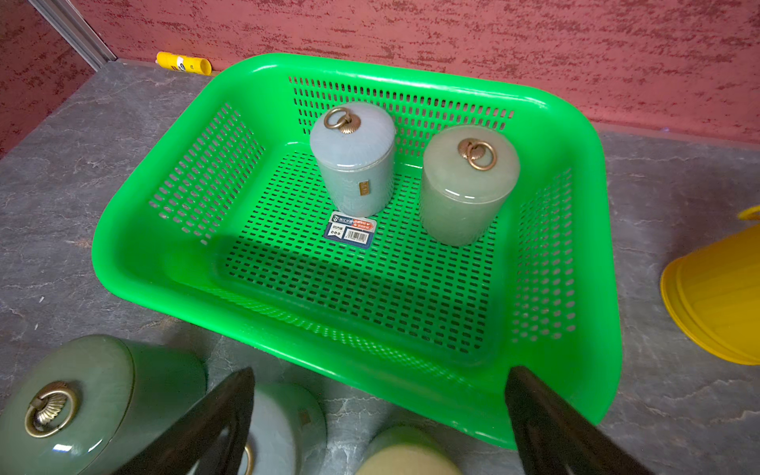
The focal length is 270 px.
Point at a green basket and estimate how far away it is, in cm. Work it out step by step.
Location: (123, 263)
Endpoints: (168, 130), (617, 306)
Apparent size = √((617 - 168)² + (306 - 130)²) = 482 px
Actual size ≈ 37.6 cm
Distance from the camera = focal length · actual size / apparent size = 270 · 37.6 / 482 = 21.1 cm
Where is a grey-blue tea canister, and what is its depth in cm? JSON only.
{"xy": [354, 164], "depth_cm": 23.1}
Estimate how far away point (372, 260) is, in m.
0.284
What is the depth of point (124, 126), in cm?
41.0
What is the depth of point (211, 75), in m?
0.452
